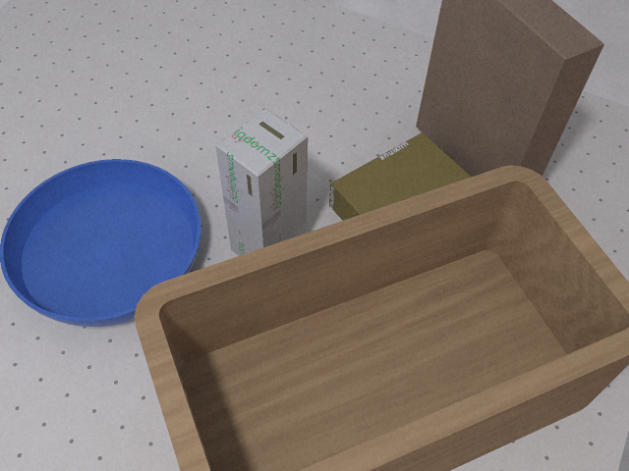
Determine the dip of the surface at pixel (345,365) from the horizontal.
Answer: about 0°
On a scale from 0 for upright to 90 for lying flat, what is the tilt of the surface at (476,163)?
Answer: about 0°
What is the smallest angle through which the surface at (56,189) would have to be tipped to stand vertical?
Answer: about 17°
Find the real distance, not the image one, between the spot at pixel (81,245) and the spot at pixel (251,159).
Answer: about 11.6 cm
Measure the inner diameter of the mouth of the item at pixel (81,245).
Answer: about 9.1 cm
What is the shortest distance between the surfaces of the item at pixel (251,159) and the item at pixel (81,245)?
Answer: about 1.3 cm
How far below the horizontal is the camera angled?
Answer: about 55°
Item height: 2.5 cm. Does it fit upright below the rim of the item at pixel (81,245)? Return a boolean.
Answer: false
